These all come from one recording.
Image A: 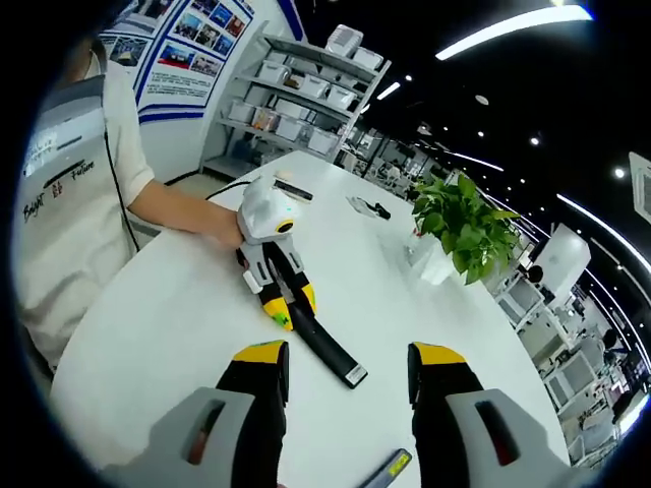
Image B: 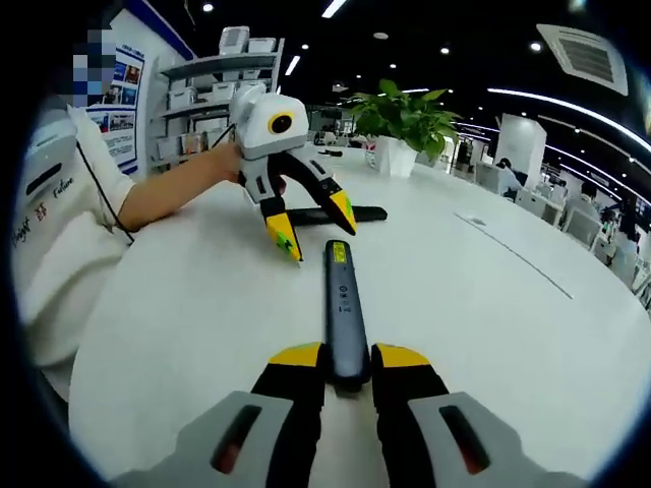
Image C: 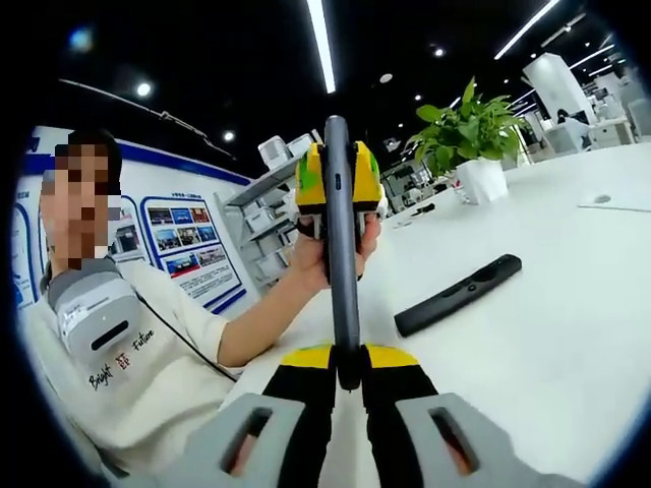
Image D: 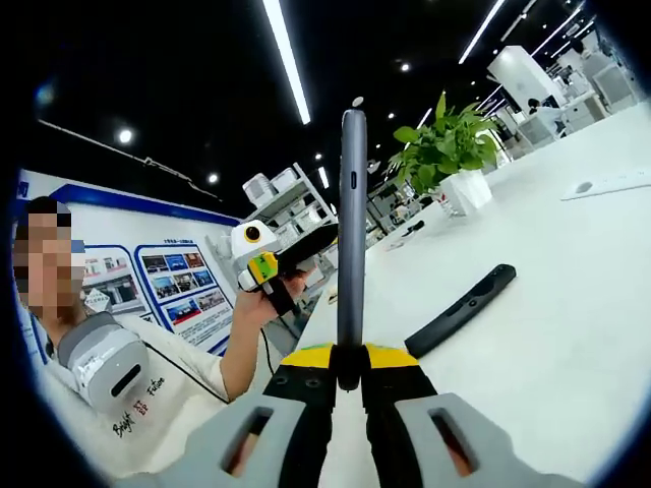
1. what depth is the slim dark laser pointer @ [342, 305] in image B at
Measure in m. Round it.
about 0.15 meters
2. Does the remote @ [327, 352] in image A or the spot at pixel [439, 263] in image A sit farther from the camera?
the spot at pixel [439, 263] in image A
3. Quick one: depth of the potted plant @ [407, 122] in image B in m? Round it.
about 0.51 meters
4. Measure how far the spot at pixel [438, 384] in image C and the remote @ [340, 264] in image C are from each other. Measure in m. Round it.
about 0.11 meters
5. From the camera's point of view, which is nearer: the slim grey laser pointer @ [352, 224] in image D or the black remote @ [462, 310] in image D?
the slim grey laser pointer
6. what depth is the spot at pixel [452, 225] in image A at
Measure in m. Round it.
about 0.51 meters
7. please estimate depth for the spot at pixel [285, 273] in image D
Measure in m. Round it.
about 0.31 meters
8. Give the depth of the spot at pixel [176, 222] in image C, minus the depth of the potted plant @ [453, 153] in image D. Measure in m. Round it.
1.09 meters
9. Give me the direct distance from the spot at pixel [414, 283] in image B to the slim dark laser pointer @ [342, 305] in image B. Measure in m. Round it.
about 0.08 meters
